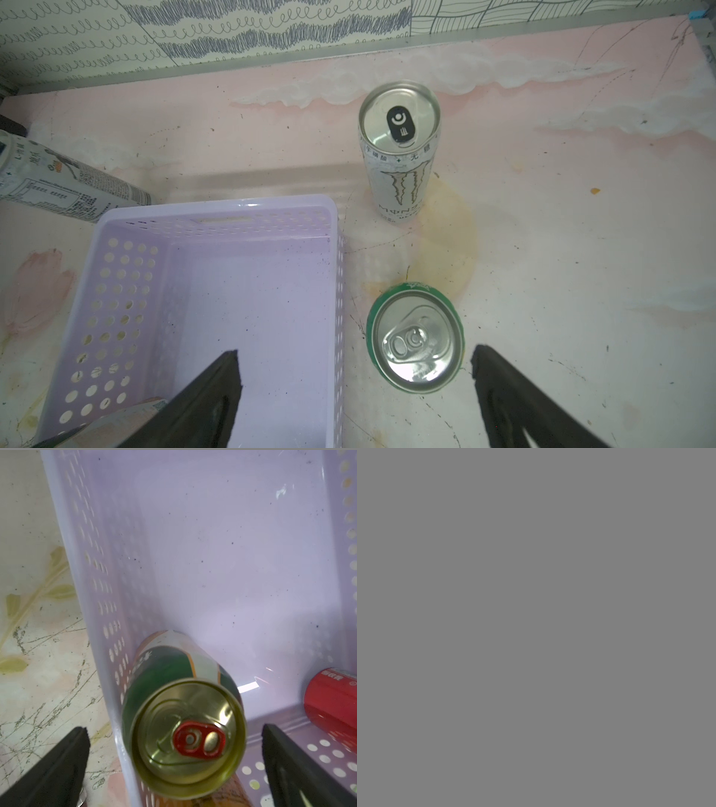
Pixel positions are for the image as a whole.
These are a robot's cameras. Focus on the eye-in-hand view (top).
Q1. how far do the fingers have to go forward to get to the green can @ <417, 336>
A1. 0.047 meters

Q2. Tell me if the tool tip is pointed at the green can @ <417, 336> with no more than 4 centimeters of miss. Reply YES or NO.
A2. NO

